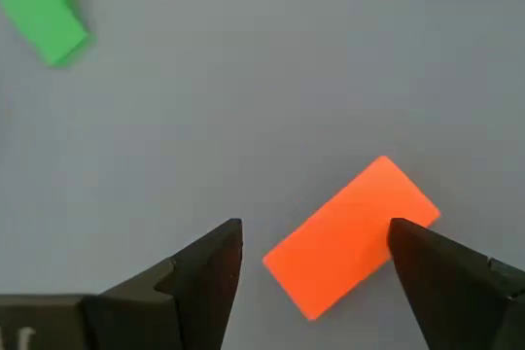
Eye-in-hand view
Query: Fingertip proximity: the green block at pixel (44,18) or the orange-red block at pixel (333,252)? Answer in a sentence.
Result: Checking the green block at pixel (44,18) against the orange-red block at pixel (333,252), the one nearer my gripper is the orange-red block.
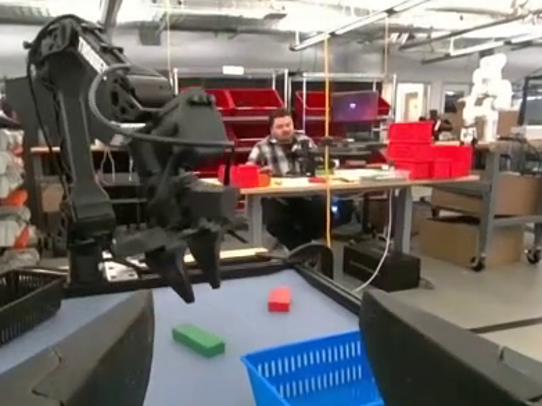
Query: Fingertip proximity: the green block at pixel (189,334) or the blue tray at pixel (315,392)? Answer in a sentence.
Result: Checking the green block at pixel (189,334) against the blue tray, the one nearer my gripper is the blue tray.
